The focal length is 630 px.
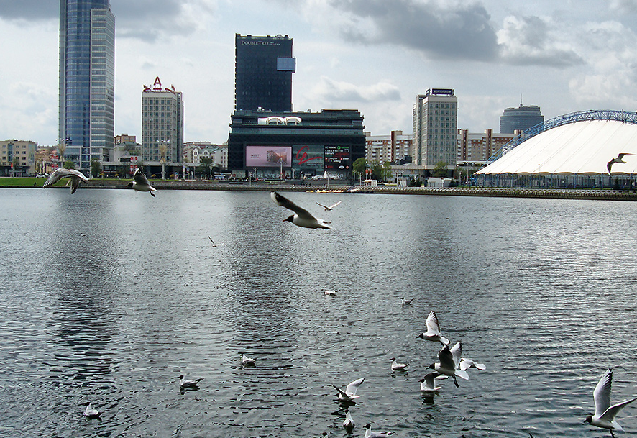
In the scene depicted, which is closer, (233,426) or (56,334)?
(233,426)

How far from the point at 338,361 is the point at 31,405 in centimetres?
783

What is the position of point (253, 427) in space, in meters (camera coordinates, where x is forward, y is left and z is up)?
(13.26, 1.37, -4.39)

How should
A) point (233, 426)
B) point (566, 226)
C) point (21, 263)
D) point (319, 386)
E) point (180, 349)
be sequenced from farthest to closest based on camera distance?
point (566, 226)
point (21, 263)
point (180, 349)
point (319, 386)
point (233, 426)

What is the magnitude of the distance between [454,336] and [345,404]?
22.9ft

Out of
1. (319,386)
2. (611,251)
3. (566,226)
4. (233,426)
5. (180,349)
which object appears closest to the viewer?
(233,426)

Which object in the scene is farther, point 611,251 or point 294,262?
point 611,251

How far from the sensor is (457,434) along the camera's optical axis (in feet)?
43.2

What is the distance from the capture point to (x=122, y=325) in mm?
21576

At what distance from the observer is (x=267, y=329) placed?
21320 millimetres

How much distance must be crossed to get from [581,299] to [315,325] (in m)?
12.8

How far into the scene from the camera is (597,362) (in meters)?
18.0

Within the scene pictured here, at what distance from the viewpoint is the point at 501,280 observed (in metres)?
31.7

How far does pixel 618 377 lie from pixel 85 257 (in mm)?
31813

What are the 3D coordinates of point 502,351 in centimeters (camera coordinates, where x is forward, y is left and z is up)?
(1874, -545, -393)

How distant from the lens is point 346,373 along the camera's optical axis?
16607mm

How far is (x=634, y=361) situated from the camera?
18.3 metres

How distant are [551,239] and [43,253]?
4015 centimetres

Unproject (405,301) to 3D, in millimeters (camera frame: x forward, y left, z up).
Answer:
(24891, -3446, -3269)

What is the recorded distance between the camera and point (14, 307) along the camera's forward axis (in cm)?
2416

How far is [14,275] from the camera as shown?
31.6 m

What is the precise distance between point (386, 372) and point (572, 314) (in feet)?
36.3

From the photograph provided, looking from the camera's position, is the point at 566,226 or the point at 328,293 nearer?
the point at 328,293
